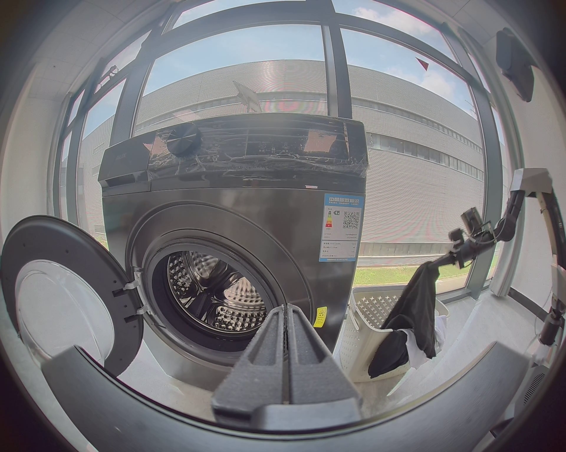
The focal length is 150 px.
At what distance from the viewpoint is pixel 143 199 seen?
0.231m

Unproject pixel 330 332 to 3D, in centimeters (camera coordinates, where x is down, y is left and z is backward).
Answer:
(23.0, -10.1, -27.9)

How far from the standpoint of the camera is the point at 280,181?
0.720 feet

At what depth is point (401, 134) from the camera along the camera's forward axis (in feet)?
2.518

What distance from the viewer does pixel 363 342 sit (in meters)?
0.383

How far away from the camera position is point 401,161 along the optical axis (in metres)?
0.791

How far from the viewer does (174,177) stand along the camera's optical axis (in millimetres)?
219

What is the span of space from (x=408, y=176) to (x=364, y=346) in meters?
0.983

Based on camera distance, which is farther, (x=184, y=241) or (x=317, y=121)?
(x=184, y=241)

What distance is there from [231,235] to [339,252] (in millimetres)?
179

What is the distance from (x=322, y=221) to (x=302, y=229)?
33 millimetres

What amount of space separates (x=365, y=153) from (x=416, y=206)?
96.2 cm

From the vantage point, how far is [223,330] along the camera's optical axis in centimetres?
38.0

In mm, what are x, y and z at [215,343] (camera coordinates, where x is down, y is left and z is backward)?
(321, 183, -332)

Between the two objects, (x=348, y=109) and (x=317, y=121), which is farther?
(x=348, y=109)

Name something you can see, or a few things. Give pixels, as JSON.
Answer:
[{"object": "metal drum", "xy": [214, 292]}]

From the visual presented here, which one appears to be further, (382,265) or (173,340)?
(382,265)

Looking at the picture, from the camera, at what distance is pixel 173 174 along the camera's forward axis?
0.217m
